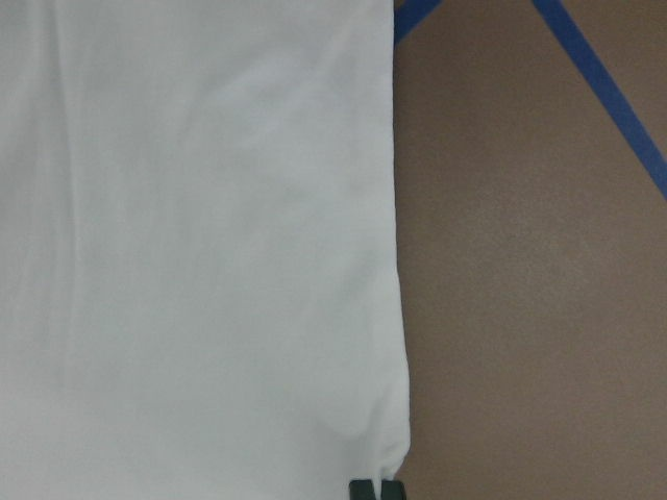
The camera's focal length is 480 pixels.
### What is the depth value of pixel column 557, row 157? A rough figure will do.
Close to 220 mm.

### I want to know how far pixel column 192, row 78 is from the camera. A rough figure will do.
It's 193 mm away.

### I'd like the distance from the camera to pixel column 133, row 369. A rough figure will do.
216 mm.

